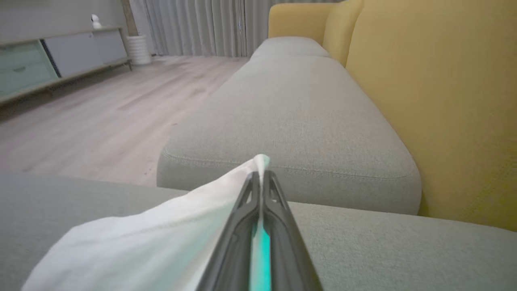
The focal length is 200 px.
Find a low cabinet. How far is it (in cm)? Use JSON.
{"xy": [49, 61], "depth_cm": 157.2}
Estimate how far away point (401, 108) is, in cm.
52.4
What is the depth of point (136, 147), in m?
1.059
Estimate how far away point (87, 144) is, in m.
1.090
